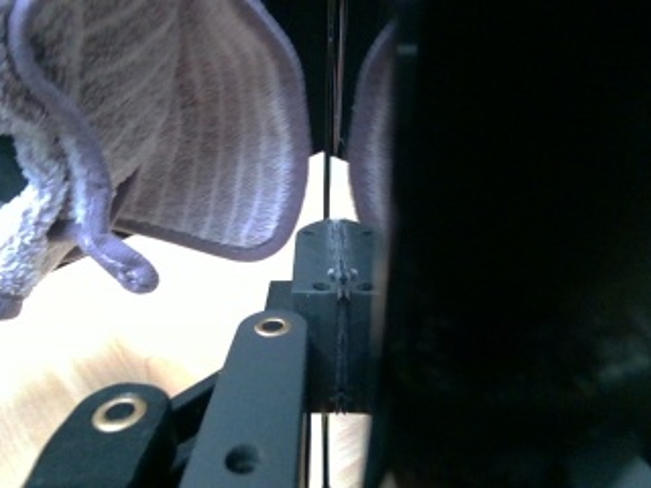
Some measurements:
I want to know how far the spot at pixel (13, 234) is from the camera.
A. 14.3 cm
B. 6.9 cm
A
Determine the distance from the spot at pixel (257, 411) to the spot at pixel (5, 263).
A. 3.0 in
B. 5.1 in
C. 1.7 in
B
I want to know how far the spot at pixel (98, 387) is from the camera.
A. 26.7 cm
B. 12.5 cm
A
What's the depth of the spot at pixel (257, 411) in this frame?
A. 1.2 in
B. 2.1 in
B
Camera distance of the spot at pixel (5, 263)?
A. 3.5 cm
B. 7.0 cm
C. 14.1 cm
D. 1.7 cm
C
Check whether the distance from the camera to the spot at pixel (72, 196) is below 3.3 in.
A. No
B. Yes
A
